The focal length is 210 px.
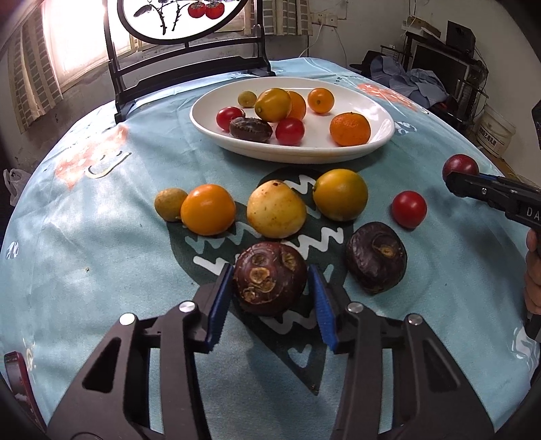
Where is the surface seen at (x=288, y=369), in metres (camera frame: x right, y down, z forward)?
(0.009, 0.082, 0.088)

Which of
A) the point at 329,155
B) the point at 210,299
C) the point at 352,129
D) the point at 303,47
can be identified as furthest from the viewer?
the point at 303,47

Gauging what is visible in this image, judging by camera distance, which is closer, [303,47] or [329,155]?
[329,155]

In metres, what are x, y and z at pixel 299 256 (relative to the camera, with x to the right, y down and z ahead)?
(0.017, 0.024, 0.116)

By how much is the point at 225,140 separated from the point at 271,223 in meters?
0.09

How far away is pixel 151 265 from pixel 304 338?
113 millimetres

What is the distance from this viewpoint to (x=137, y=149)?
0.741 feet

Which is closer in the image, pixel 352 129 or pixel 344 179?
pixel 344 179

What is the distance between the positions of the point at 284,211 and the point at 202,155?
0.12 m

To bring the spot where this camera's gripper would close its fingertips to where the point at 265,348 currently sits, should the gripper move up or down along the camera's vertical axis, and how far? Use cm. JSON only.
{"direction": "down", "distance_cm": 3.8}

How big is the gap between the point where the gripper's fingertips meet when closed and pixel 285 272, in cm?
2.6

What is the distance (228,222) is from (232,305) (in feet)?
0.18

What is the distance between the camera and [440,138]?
235 mm

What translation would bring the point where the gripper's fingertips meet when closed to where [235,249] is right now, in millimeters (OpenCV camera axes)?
(-23, -11, 8)

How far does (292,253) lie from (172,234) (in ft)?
0.30

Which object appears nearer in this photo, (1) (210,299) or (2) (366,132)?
(1) (210,299)

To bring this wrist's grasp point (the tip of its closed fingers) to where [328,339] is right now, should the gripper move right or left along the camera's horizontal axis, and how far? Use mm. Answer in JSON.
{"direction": "right", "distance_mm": 23}

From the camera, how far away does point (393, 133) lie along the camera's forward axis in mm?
178

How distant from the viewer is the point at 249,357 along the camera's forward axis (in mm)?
93

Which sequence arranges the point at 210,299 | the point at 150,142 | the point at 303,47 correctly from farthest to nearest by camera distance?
the point at 303,47 → the point at 150,142 → the point at 210,299

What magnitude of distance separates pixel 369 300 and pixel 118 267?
17.9 centimetres

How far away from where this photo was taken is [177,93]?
0.37m

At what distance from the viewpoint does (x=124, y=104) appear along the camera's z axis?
1.072ft

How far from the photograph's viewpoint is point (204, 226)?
0.13 metres

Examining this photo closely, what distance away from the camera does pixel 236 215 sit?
0.16 m

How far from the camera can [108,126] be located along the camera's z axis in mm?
302

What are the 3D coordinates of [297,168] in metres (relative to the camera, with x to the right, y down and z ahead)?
(0.025, -0.042, 0.188)
